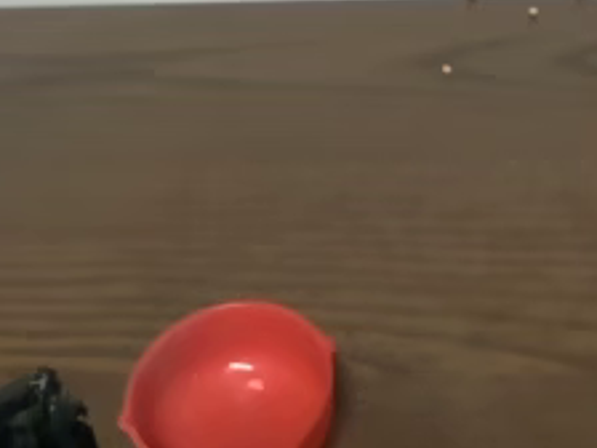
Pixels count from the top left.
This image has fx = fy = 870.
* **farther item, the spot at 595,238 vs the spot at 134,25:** spot at 134,25
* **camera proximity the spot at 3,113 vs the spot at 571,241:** spot at 571,241
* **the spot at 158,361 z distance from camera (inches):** 12.2
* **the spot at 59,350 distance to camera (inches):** 14.4
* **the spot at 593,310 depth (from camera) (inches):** 13.0
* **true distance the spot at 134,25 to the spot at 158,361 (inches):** 14.1
